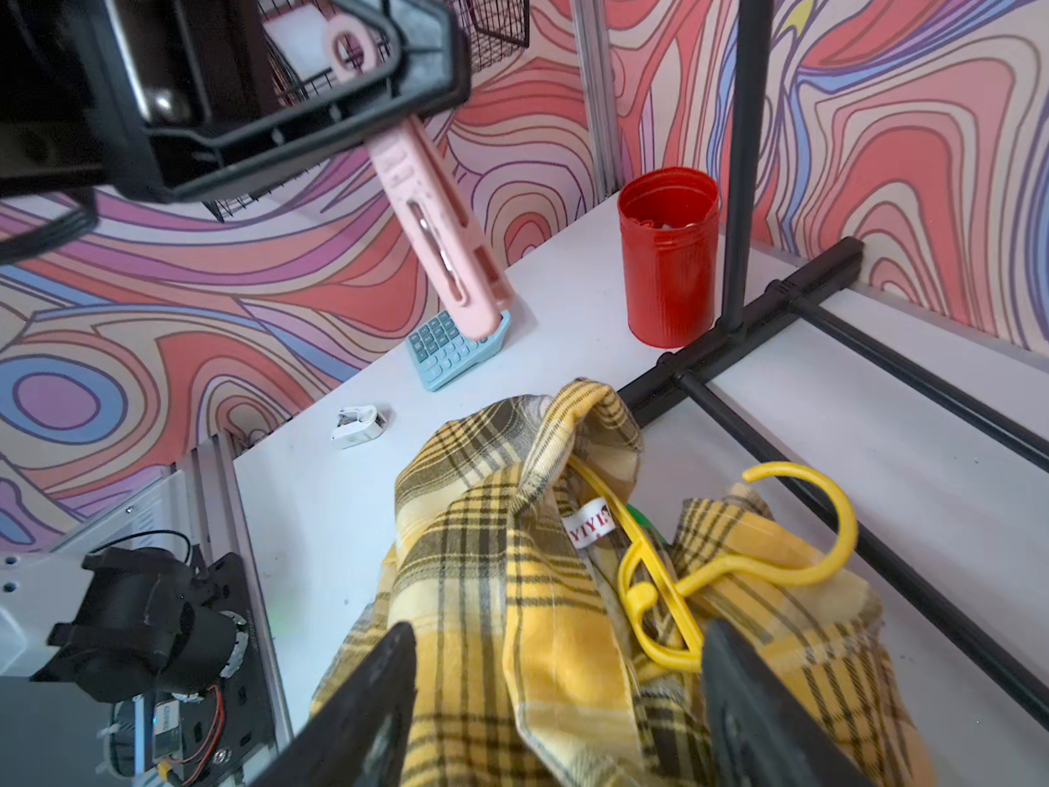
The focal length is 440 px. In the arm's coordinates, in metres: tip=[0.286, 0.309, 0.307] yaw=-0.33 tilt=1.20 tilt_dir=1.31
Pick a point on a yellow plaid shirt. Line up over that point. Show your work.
Yellow plaid shirt: at (543, 700)
Where the gripper would land: (612, 720)
Gap right in the picture ~ -0.025 m
Gap up in the picture ~ 0.004 m
Picture right, in the arm's axes = (cos(yaw), sin(yaw)) = (cos(-0.33), sin(-0.33)) = (0.946, -0.324)
Picture up, in the arm's axes = (-sin(yaw), cos(yaw)) = (0.324, 0.946)
Move = gap right * picture right + gap up * picture up = -0.025 * (0.946, -0.324) + 0.004 * (0.324, 0.946) = (-0.022, 0.012) m
Target = tip + move = (0.286, 0.309) + (-0.022, 0.012) = (0.264, 0.321) m
Length of the move = sqrt((-0.022)**2 + 0.012**2) = 0.025 m
Lined up to begin with (within 0.02 m)? 0.025 >= 0.02, so no
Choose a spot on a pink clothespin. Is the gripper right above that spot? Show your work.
Pink clothespin: at (447, 236)
Where the gripper would land: (612, 720)
Gap right in the picture ~ -0.025 m
Gap up in the picture ~ 0.085 m
Picture right, in the arm's axes = (cos(yaw), sin(yaw)) = (cos(-0.33), sin(-0.33)) = (0.946, -0.324)
Picture up, in the arm's axes = (-sin(yaw), cos(yaw)) = (0.324, 0.946)
Move = gap right * picture right + gap up * picture up = -0.025 * (0.946, -0.324) + 0.085 * (0.324, 0.946) = (0.004, 0.089) m
Target = tip + move = (0.286, 0.309) + (0.004, 0.089) = (0.290, 0.398) m
Length of the move = sqrt(0.004**2 + 0.089**2) = 0.089 m
Lined up (within 0.02 m)? 0.089 >= 0.02, so no
